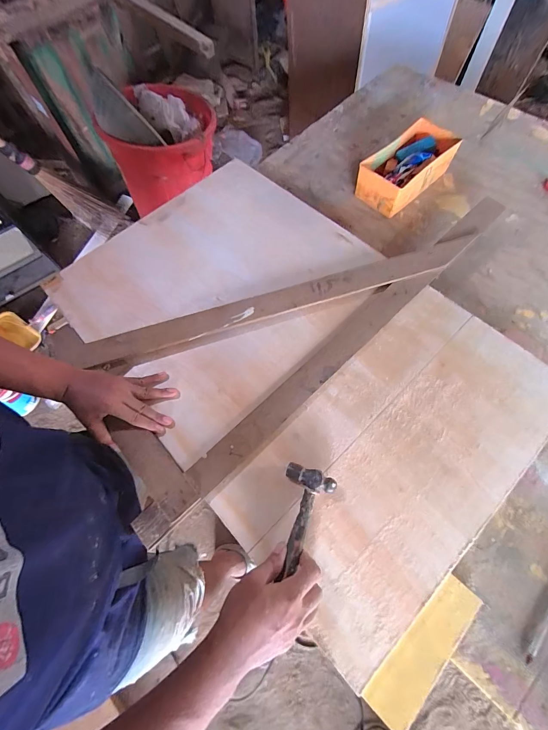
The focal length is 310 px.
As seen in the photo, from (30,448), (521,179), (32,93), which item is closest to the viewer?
(30,448)

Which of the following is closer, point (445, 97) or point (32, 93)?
point (445, 97)

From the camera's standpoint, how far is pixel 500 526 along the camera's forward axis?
494 millimetres

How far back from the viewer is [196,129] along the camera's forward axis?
1.409 metres

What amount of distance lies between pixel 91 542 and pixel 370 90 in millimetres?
1346

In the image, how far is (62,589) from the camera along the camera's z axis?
26.8 centimetres

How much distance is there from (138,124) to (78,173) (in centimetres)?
105.9

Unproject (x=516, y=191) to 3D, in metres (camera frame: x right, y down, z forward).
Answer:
(0.617, -0.442, 0.786)

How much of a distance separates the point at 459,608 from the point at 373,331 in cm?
44.3

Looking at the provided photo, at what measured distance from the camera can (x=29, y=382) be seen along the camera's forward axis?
46.5cm

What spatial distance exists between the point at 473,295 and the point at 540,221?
0.971 feet

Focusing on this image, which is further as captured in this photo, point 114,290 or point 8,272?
point 8,272

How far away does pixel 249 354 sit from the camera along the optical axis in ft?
1.953

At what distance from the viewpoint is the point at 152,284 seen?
700 millimetres

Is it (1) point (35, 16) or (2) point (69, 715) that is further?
(1) point (35, 16)

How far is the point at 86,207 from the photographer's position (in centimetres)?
167.7

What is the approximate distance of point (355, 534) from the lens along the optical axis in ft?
1.516

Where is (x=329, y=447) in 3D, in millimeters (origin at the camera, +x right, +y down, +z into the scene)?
(92, 137, 513)

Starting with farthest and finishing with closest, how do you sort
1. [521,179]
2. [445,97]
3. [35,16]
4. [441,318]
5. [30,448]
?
[35,16] → [445,97] → [521,179] → [441,318] → [30,448]

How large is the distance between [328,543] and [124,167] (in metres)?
1.662

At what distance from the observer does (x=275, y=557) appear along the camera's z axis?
0.428 meters

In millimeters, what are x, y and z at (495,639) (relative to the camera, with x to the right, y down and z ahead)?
(312, 387, 436)

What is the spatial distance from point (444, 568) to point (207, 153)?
1620mm
